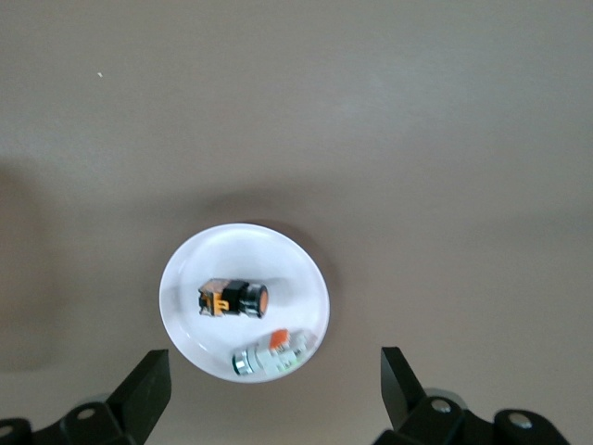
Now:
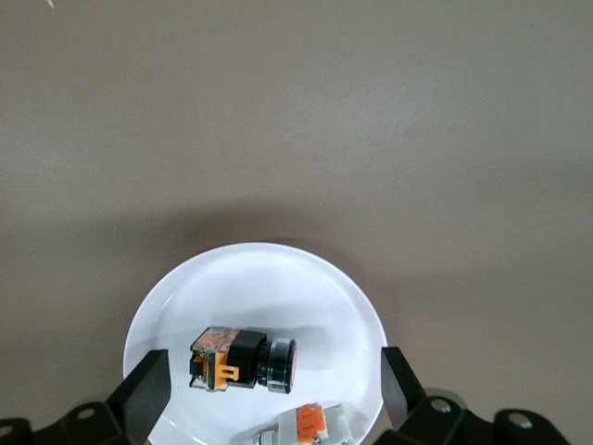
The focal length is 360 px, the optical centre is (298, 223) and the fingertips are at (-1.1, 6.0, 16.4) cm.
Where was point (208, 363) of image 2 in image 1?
[210, 299]
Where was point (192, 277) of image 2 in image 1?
[198, 246]
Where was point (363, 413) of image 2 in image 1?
[316, 335]
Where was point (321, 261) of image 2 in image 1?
[286, 238]
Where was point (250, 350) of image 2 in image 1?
[235, 291]
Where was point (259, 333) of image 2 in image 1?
[244, 282]
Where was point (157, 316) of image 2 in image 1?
[179, 271]
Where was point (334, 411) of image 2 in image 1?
[297, 333]
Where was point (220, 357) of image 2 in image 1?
[217, 295]
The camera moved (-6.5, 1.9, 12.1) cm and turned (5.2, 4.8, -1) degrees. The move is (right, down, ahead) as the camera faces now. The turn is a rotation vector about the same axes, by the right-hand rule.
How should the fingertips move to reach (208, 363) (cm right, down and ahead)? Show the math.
Same point in image 1: (210, 299)
Lens distortion: small
Without the rotation = (210, 299) rotated by (-5.2, -4.8, 1) degrees = (173, 334)
Disparity in x = 173 - 208 = -35 px
Pixels from centre = 173 - 298 = -125 px
Depth = (focal length * move right - pixels from centre * move ahead) / disparity = (360 * (-6.5) - (-125) * 12.1) / (-35) = (-2340 - (-1512.5)) / (-35) = -827.5 / (-35) = 23.6 cm
Right of the camera = (x - centre x) * depth / focal length = (208 - 298) * 23.6 / 360 = -5.9 cm
Down from the camera = (y - centre y) * depth / focal length = (363 - 223) * 23.6 / 360 = 9.2 cm
From the fingertips = (right, down, depth) - fingertips = (-5.9, 9.2, 23.6) - (-1.1, 6.0, 16.4) = (-4.8, 3.2, 7.2) cm
Between the fingers? no
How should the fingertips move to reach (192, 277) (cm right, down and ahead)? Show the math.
Same point in image 1: (198, 246)
Lens distortion: small
Without the rotation = (198, 246) rotated by (-5.2, -4.8, 1) degrees = (163, 278)
Disparity in x = 163 - 192 = -29 px
Pixels from centre = 163 - 298 = -135 px
Depth = (focal length * move right - pixels from centre * move ahead) / disparity = (360 * (-6.5) - (-135) * 12.1) / (-29) = (-2340 - (-1633.5)) / (-29) = -706.5 / (-29) = 24.4 cm
Right of the camera = (x - centre x) * depth / focal length = (192 - 298) * 24.4 / 360 = -7.2 cm
Down from the camera = (y - centre y) * depth / focal length = (277 - 223) * 24.4 / 360 = 3.7 cm
From the fingertips = (right, down, depth) - fingertips = (-7.2, 3.7, 24.4) - (-1.1, 6.0, 16.4) = (-6.1, -2.3, 8.0) cm
Between the fingers? no
